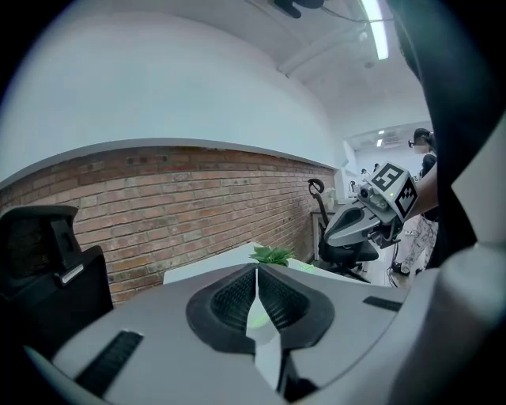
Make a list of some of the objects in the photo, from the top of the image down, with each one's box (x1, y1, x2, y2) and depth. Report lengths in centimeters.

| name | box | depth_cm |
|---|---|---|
| black office chair | [308, 179, 379, 283] | 90.9 |
| green potted plant | [249, 247, 295, 267] | 38.8 |

